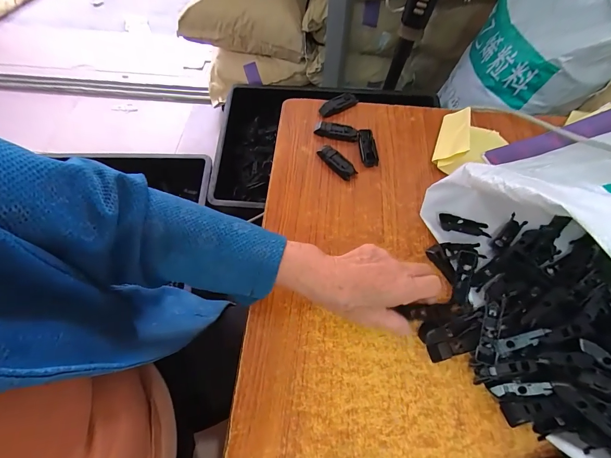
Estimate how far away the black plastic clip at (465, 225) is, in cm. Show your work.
Edges: (439, 219), (487, 228)
Actual size ≈ 6.3 cm
Size in pixels = √((487 - 439)² + (228 - 219)²) = 49 px
Focal length ≈ 320 px
Distance = focal length × actual size / size in pixels = 320 × 6.3 / 49 = 41.1 cm
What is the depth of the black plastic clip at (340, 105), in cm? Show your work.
Edges: (319, 113), (355, 96)
Actual size ≈ 6.4 cm
Size in pixels = √((355 - 319)² + (113 - 96)²) = 40 px
Distance = focal length × actual size / size in pixels = 320 × 6.4 / 40 = 51.2 cm
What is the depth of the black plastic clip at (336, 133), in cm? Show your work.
Edges: (315, 127), (358, 135)
Actual size ≈ 6.6 cm
Size in pixels = √((358 - 315)² + (135 - 127)²) = 44 px
Distance = focal length × actual size / size in pixels = 320 × 6.6 / 44 = 48.0 cm
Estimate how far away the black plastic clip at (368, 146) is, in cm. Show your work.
Edges: (363, 129), (371, 167)
Actual size ≈ 5.7 cm
Size in pixels = √((371 - 363)² + (167 - 129)²) = 39 px
Distance = focal length × actual size / size in pixels = 320 × 5.7 / 39 = 46.8 cm
